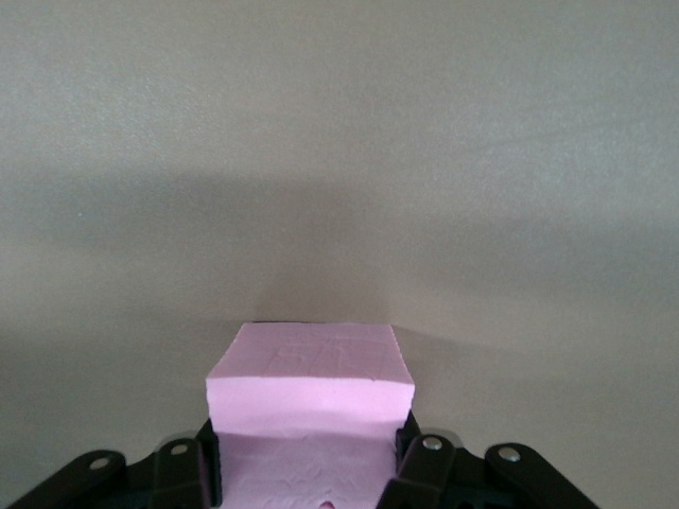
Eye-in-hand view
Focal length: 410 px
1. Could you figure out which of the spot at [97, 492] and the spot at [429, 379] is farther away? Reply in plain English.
Looks like the spot at [429, 379].
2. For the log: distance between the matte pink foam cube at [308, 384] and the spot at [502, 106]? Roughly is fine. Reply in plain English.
~13 centimetres
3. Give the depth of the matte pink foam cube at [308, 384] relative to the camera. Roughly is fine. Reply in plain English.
The matte pink foam cube at [308, 384] sits about 12 centimetres away.
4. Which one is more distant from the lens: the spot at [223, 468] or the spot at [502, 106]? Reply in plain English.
I think the spot at [502, 106].
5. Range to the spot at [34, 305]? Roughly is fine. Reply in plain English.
18 centimetres, roughly.
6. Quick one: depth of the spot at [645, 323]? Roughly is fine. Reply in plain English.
17 centimetres, roughly.
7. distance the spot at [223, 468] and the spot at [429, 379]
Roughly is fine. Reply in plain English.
roughly 9 centimetres
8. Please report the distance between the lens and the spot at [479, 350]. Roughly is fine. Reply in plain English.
Roughly 18 centimetres.
